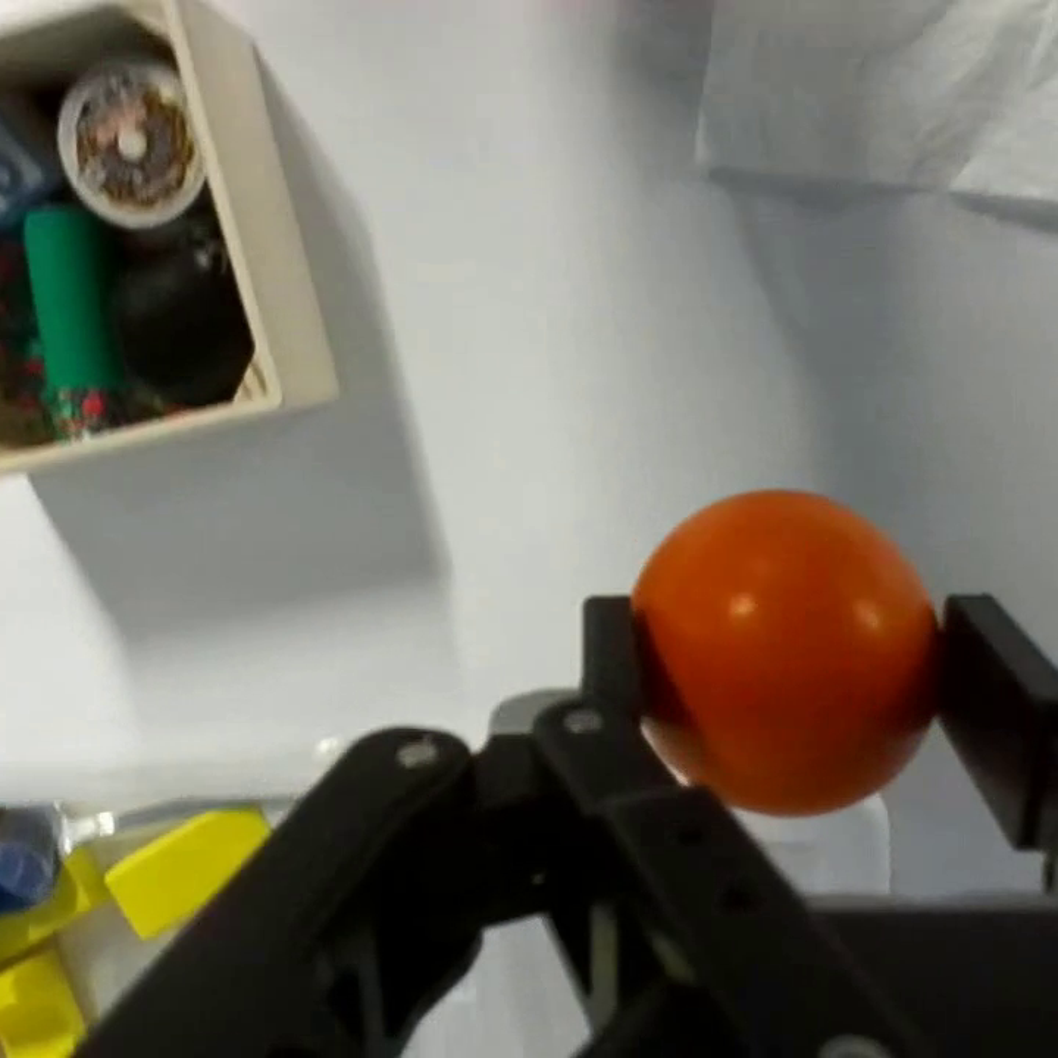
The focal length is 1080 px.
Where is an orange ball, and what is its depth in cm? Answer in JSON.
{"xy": [786, 626], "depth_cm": 15.0}
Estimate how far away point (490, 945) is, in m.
0.430
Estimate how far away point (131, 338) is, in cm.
35.5
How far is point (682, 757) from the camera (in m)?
0.158
